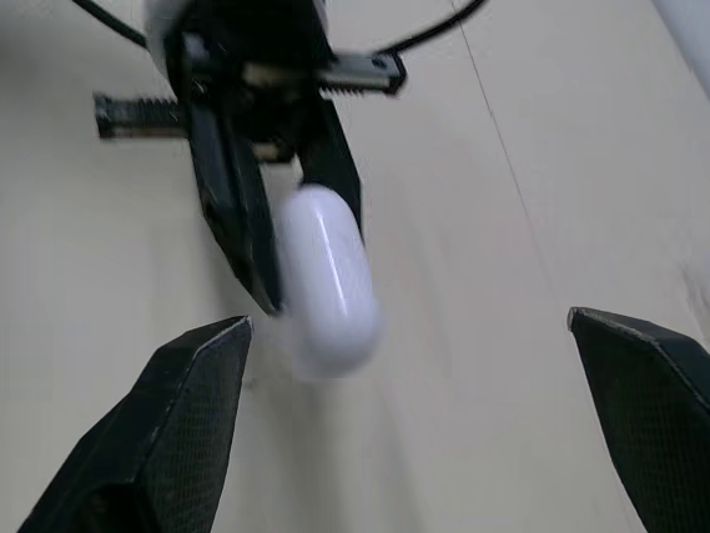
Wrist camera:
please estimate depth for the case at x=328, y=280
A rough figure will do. Estimated at 12 cm.
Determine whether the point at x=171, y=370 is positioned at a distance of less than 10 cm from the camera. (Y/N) Y.
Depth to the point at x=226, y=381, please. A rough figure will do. The camera is 9 cm from the point at x=226, y=381.
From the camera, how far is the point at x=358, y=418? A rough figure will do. 26 cm, roughly.
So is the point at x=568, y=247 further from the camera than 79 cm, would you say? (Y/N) N.
